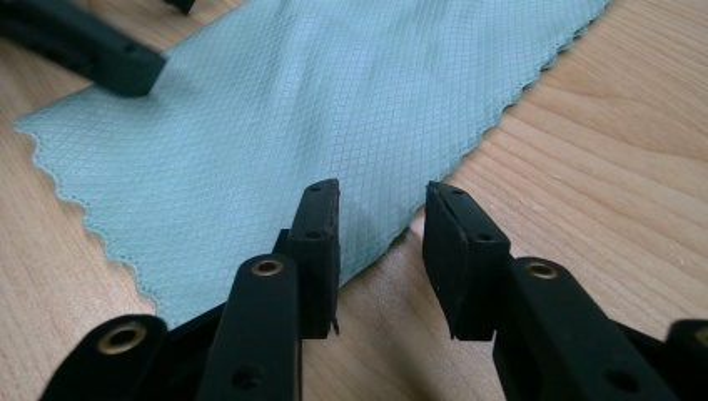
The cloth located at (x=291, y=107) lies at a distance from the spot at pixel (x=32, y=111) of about 3.7 in.
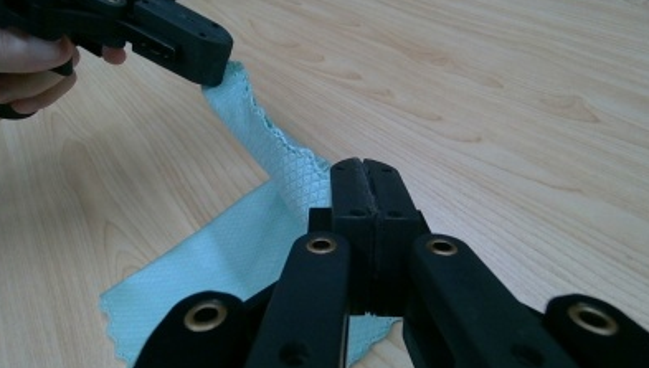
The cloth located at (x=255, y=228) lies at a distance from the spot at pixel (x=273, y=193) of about 1.1 in.
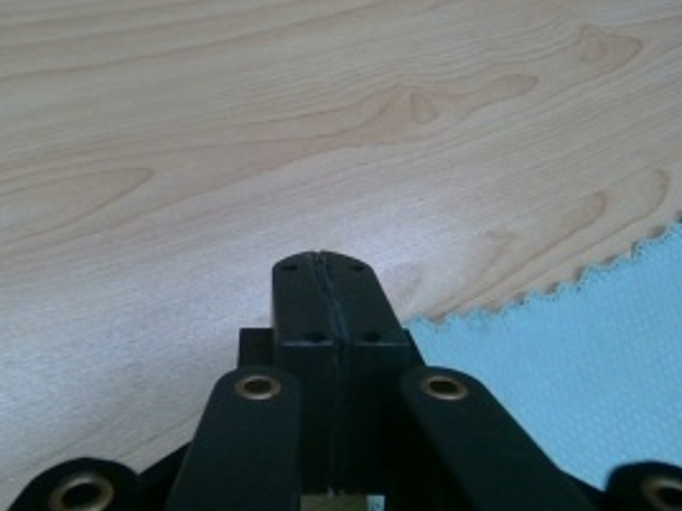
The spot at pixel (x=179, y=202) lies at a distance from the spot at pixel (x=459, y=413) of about 4.9 in.
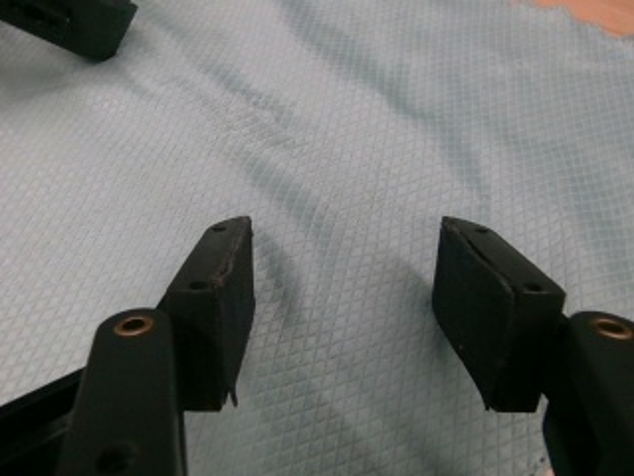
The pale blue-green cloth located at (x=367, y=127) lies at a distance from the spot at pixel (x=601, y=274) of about 3.1 in.
